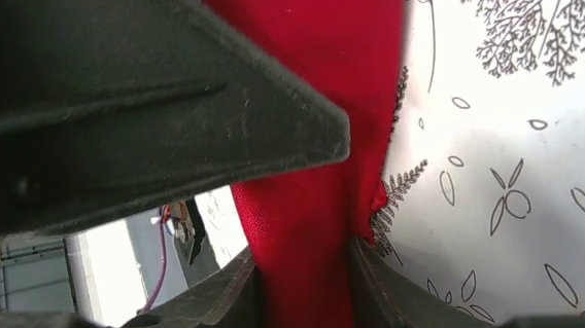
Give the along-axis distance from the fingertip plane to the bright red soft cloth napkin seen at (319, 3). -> Around 31 mm to go.
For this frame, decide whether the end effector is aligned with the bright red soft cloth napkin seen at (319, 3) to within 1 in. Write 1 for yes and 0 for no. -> 0
